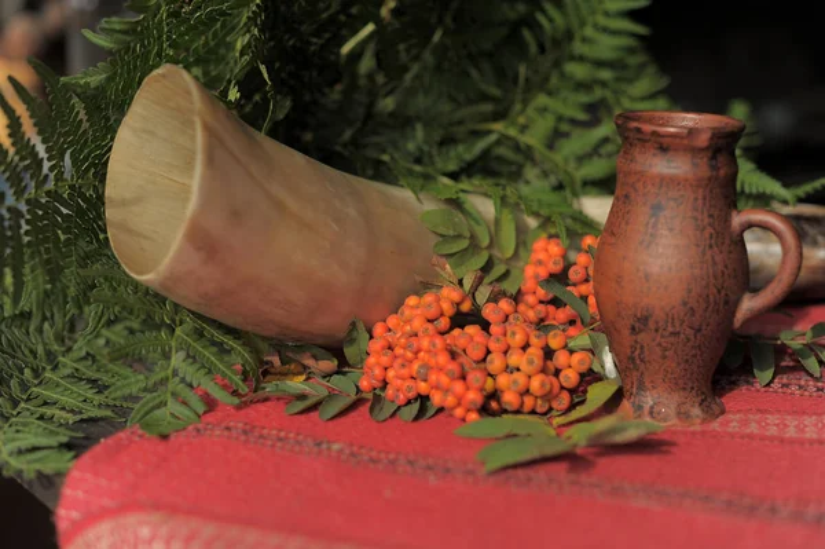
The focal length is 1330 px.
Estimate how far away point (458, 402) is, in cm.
57.1
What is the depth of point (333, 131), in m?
0.78
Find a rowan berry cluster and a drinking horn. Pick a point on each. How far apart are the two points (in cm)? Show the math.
Rowan berry cluster: pixel (488, 343), depth ≈ 58.1 cm
Drinking horn: pixel (255, 222), depth ≈ 57.2 cm
Gap in the image plane ≈ 11.4 cm
Depth gap = 58.1 - 57.2 = 0.9 cm
Distance = √(gap in the image plane² + depth gap²) = √(11.4² + 0.9²) = 11.4 cm
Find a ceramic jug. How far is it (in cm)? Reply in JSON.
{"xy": [679, 263], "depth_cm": 55.4}
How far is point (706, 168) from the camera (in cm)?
55.0
